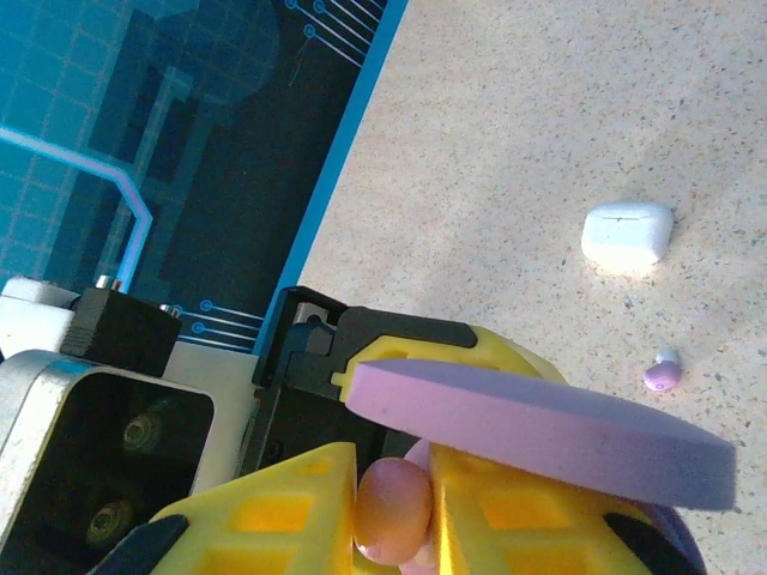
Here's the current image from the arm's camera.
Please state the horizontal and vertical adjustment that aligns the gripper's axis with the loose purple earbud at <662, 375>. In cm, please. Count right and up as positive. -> [17.3, -10.6]
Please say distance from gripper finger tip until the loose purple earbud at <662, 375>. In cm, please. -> 26.8
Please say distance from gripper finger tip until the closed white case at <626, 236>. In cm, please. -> 29.6
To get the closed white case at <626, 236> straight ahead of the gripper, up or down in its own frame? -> down
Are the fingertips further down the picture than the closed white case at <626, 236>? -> yes
